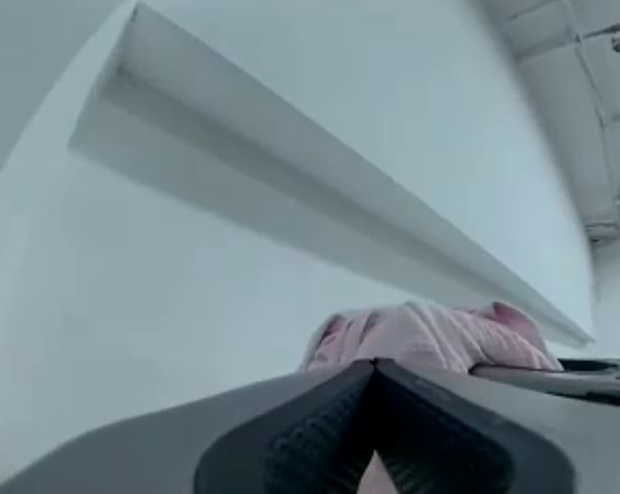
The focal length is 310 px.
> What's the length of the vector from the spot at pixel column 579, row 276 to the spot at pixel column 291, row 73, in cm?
approx. 325.3 cm
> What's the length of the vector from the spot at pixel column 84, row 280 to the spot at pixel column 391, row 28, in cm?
approx. 76.9 cm
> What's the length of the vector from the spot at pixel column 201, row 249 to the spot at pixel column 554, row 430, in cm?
approx. 49.6 cm
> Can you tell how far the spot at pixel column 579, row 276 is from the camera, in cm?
approx. 234.3 cm
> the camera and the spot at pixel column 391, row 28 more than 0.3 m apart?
yes
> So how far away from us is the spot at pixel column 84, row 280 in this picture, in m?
approx. 0.391 m
